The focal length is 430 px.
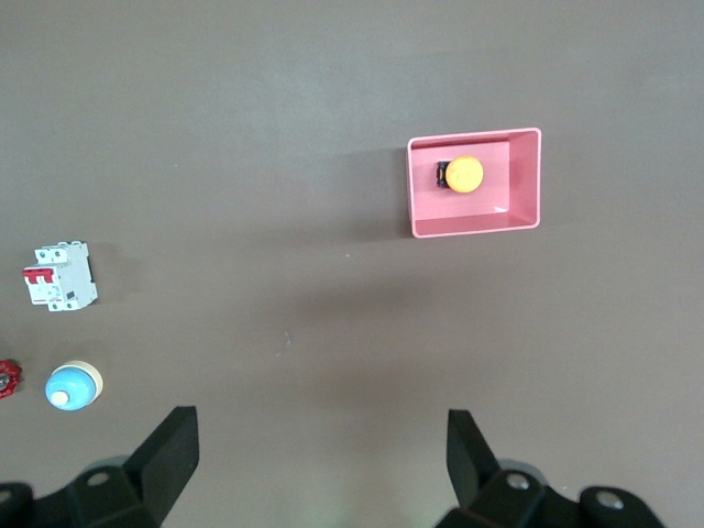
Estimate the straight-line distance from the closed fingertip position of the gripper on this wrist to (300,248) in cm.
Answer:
39.5

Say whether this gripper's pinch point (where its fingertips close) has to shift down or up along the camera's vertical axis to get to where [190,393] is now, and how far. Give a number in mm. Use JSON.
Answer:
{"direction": "down", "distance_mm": 118}

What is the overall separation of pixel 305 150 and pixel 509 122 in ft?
0.826

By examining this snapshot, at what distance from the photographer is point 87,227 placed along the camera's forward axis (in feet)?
1.736

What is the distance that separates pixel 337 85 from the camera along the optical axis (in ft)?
1.642

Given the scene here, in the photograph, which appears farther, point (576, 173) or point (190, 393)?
point (190, 393)

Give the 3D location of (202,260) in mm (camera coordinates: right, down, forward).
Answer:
(-194, -7, 544)

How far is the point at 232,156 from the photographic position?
51.6cm

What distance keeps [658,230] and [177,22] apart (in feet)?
2.126

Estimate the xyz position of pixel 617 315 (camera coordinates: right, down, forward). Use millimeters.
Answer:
(363, 68, 582)

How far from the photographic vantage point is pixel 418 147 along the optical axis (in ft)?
1.699

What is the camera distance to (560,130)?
1.711ft

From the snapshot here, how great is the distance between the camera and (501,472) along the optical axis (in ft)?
0.359

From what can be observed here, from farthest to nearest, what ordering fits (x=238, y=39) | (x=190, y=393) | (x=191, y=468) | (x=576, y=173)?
(x=190, y=393) > (x=576, y=173) > (x=238, y=39) > (x=191, y=468)

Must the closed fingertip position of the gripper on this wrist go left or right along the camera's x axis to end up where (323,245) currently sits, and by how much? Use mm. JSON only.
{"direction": "left", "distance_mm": 29}

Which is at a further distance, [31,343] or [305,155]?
[31,343]

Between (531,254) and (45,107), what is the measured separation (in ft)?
2.043

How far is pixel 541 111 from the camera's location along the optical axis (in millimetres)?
515

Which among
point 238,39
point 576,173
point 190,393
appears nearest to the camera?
point 238,39

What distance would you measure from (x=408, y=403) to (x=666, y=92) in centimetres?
51.4

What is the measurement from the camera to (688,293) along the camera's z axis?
1.896 ft

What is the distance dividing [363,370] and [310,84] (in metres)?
0.375

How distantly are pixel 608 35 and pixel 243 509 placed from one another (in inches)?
31.76

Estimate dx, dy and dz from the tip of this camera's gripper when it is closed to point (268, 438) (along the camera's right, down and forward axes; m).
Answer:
(-0.113, 0.189, 0.447)

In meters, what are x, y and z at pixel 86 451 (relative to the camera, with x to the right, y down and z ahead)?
(-0.387, 0.268, 0.607)

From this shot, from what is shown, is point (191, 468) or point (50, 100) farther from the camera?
point (50, 100)

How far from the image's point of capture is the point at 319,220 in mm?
538
